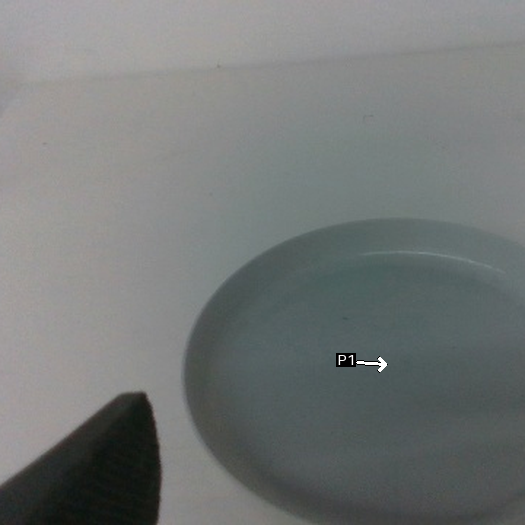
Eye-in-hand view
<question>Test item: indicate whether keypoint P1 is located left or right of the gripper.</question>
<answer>right</answer>
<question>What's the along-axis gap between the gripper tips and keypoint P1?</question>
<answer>169 millimetres</answer>
